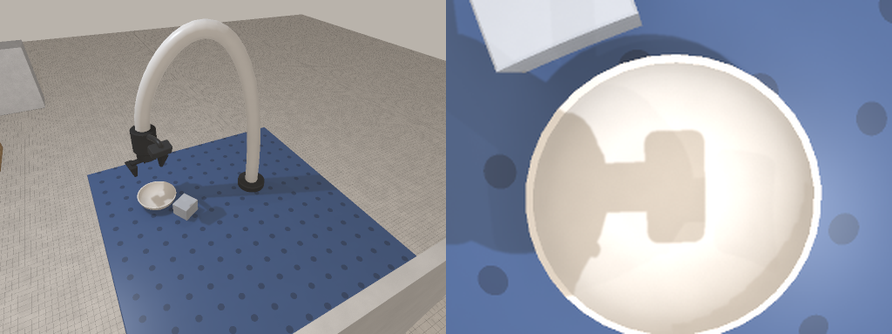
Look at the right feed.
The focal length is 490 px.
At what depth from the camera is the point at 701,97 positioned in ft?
0.667

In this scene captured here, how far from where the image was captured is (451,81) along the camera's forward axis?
0.691ft

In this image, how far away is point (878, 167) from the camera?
8.73 inches

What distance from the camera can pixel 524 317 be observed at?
23.2 centimetres

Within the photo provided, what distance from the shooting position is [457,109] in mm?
213

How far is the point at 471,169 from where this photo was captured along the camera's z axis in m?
0.218

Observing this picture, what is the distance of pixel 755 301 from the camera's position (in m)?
0.202

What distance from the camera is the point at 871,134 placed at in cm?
21.9
